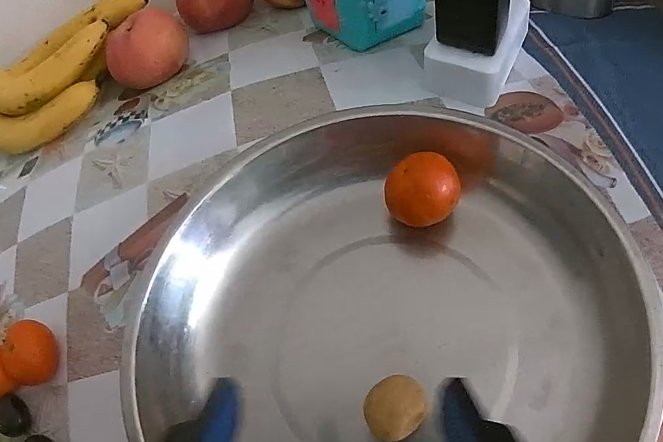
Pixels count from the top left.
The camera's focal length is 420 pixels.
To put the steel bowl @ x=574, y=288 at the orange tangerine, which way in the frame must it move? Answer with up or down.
up

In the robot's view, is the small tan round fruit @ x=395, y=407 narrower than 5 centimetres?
yes

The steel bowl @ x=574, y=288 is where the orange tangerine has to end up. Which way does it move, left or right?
right

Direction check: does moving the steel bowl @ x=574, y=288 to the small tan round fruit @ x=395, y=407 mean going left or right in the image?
left

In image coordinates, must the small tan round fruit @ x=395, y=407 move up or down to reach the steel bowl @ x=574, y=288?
up

